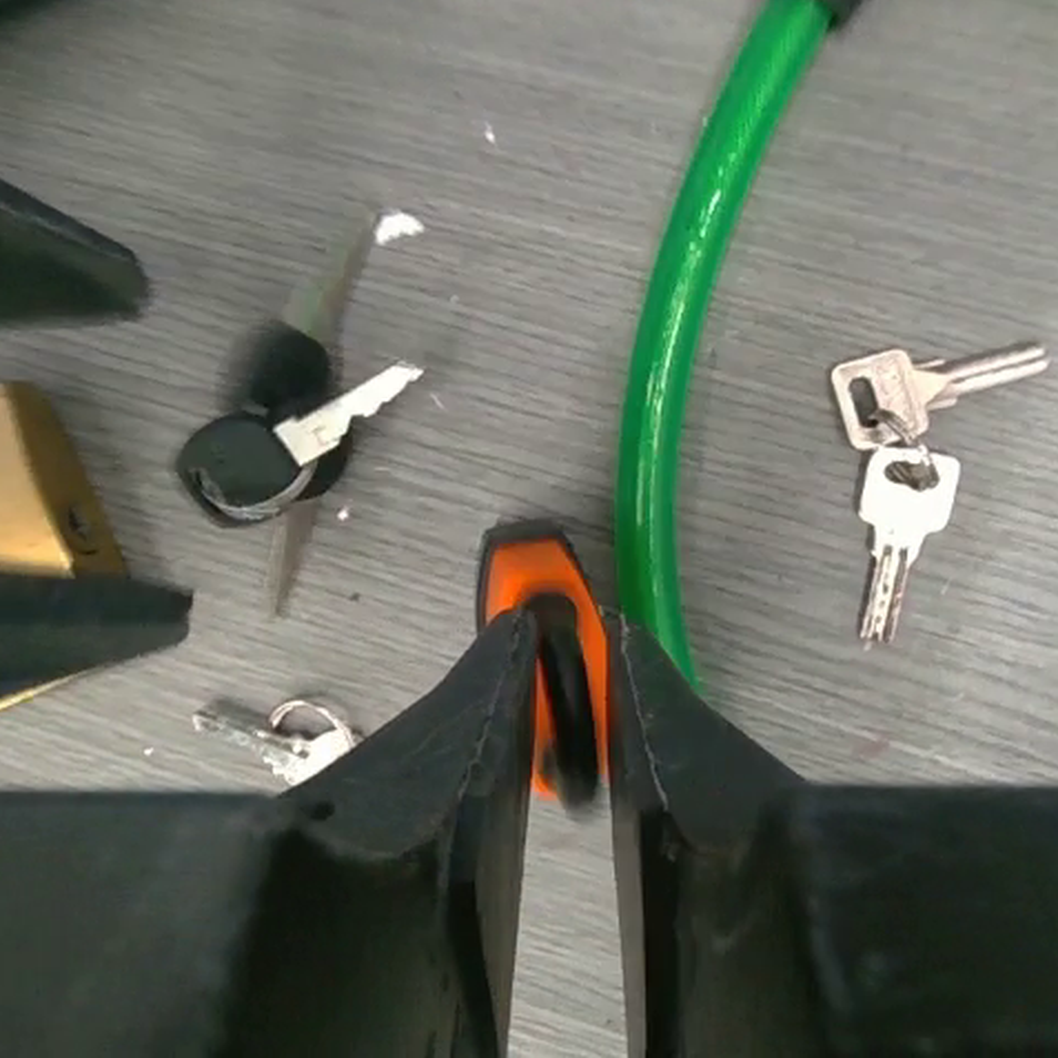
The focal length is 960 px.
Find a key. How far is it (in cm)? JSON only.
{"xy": [906, 513], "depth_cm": 19.2}
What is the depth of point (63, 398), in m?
0.220
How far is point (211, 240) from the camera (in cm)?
21.0
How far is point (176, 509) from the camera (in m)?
0.219
